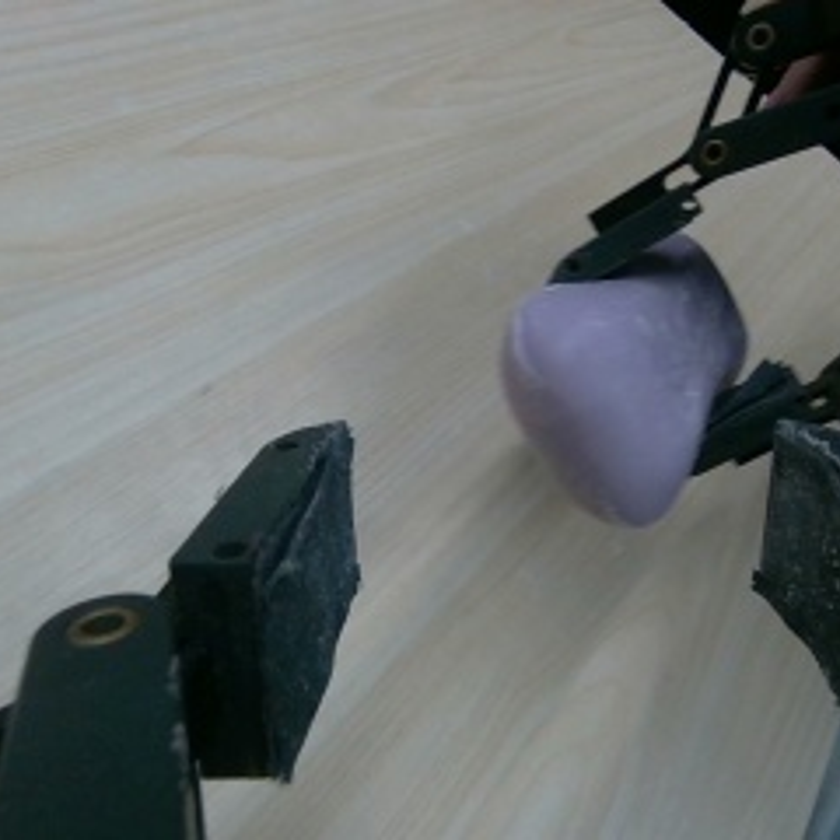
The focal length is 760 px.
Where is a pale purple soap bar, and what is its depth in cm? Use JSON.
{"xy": [628, 348], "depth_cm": 15.5}
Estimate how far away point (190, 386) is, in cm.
18.9
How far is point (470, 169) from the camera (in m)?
0.29
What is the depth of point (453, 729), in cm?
17.3
